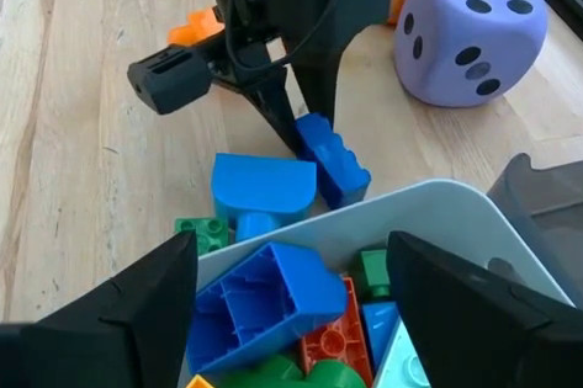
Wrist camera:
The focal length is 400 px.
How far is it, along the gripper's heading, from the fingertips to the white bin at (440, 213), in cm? 8.4 centimetres
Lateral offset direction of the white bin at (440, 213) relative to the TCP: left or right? Right
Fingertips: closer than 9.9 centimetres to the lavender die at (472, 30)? Nope
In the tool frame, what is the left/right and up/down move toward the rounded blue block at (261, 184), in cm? 0.8 centimetres left, then 3.2 centimetres down
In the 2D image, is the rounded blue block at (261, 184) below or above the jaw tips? Above
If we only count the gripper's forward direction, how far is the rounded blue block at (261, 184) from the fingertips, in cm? 13.0 centimetres
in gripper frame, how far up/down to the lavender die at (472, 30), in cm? 5.7 centimetres up
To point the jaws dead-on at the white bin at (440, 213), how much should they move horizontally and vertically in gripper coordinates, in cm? 8.1 centimetres right, then 3.0 centimetres down
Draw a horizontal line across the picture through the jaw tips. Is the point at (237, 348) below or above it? Below
